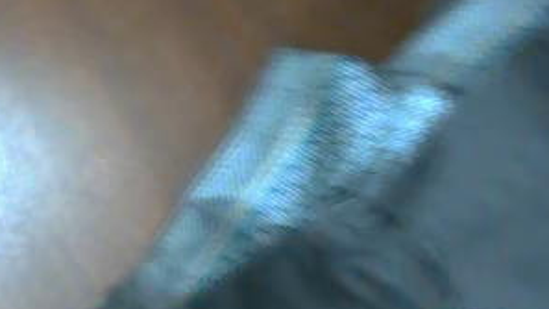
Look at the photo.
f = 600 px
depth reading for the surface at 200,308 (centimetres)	18.0
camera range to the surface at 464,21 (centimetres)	20.3
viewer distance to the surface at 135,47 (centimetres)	29.1
